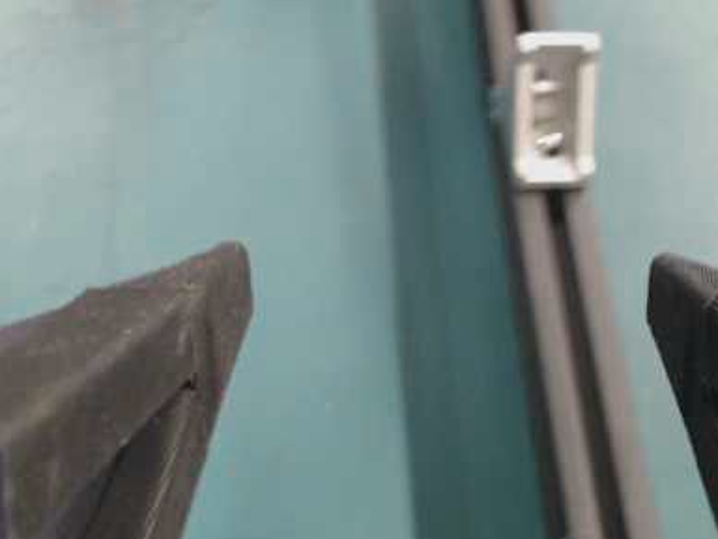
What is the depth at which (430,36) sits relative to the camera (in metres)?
0.372

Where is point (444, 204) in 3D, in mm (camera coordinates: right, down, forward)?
(24, -18, 335)

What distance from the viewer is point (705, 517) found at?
0.945 ft

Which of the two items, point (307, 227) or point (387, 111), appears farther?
point (387, 111)

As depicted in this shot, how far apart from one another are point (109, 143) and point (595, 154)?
0.142m

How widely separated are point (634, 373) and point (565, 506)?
7.1cm

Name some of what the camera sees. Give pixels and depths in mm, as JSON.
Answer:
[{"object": "fitting", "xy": [556, 107], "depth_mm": 304}]

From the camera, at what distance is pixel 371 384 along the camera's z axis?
30.1 centimetres

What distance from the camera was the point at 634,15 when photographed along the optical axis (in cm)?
38.8

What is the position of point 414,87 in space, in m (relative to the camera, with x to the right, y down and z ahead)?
(0.017, -0.055, 0.359)

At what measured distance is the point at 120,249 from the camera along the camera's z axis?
1.043 feet

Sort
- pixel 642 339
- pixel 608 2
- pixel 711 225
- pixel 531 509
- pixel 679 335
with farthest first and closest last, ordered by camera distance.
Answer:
pixel 608 2, pixel 711 225, pixel 642 339, pixel 531 509, pixel 679 335

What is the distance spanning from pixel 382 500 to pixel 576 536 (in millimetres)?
56

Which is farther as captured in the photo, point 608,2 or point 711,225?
point 608,2

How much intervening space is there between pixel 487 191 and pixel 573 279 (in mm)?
61

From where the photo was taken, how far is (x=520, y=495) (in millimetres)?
287

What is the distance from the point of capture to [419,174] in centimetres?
34.0

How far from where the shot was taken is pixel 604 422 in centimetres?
26.0
